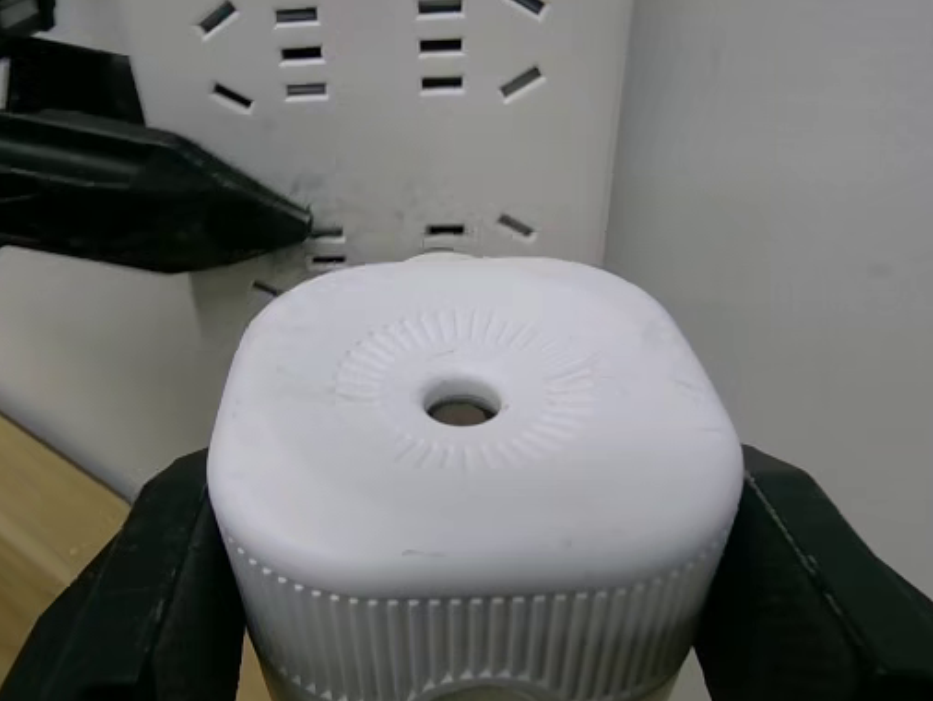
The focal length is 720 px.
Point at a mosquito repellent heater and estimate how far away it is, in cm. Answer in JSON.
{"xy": [478, 462], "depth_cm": 7.3}
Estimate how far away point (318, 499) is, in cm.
6.9
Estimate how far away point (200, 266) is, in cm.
14.6
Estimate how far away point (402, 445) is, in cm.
7.5
